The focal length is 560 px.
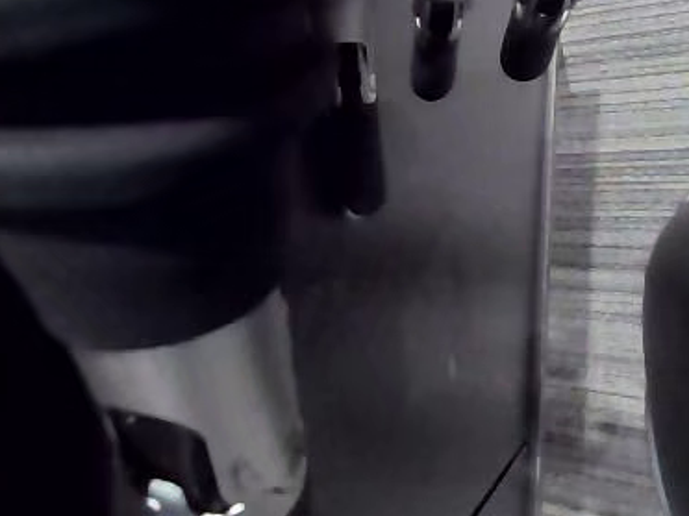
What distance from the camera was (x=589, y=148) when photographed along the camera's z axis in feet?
2.121

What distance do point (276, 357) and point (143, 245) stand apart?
31 mm

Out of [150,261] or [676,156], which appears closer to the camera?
[150,261]

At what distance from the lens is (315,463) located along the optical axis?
0.483ft

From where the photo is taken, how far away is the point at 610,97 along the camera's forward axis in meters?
0.636

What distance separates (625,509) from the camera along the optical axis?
0.615 metres

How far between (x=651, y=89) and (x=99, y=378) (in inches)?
27.22

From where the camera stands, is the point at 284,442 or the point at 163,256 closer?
the point at 163,256

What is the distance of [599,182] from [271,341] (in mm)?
646

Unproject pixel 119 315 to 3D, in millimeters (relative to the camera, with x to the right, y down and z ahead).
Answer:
(-25, 6, 63)

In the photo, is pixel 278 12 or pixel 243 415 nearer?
pixel 278 12

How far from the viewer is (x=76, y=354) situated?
2.67 inches

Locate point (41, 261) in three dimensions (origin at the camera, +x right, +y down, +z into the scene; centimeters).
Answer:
(-3.1, 0.0, 5.8)

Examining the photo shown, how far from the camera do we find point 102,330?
6.4cm

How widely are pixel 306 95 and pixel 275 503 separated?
0.062 metres

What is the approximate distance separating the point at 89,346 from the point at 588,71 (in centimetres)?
70.3

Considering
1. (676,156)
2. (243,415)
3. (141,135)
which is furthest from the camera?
(676,156)

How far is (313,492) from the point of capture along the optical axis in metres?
0.148

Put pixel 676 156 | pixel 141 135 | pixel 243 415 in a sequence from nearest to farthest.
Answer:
pixel 141 135, pixel 243 415, pixel 676 156

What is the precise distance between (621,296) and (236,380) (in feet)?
2.102

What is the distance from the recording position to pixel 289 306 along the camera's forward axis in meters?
0.133

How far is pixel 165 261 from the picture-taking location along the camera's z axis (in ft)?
0.198

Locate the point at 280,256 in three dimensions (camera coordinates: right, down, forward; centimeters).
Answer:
(-0.9, 0.0, 7.9)
